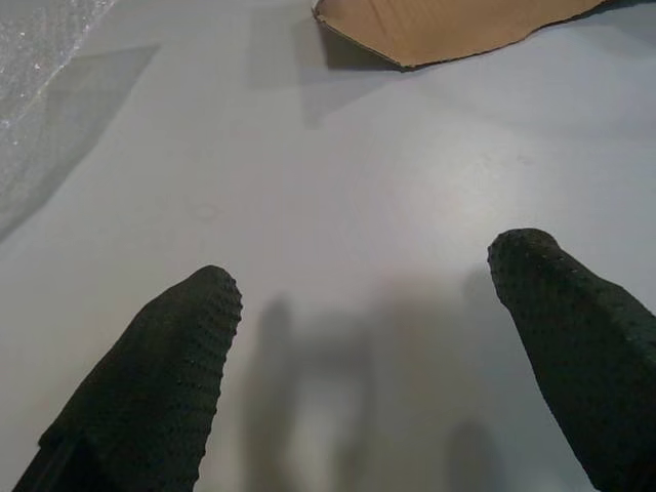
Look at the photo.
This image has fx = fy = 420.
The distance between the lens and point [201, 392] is 0.076 m.
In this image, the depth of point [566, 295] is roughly 0.072 m.
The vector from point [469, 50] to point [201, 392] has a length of 0.200 m.
